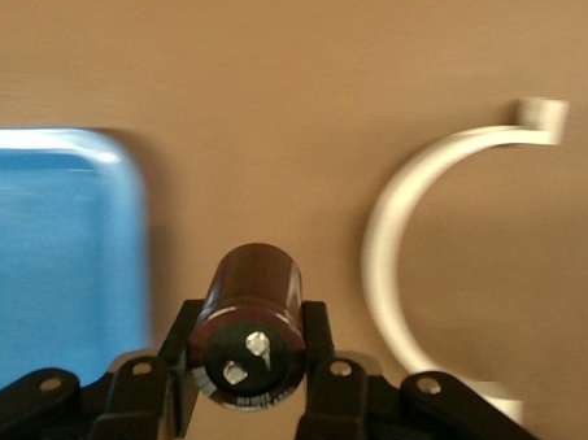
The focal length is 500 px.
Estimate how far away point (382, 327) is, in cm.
27.6
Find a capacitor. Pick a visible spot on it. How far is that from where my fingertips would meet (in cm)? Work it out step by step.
Where the fingertips would meet: pixel (252, 348), depth ≈ 16.4 cm
Capacitor: pixel (247, 323), depth ≈ 12.2 cm
Forward = object depth - fingertip depth = 12.2 - 16.4 = -4.2 cm
Right of the fingertips ≈ 0.1 cm
Down from the fingertips ≈ -2.2 cm
Distance = √(forward² + right² + down²) = √((-4.2)² + 0.1² + (-2.2)²) = 4.7 cm
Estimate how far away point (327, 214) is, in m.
0.290
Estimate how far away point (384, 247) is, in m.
0.276
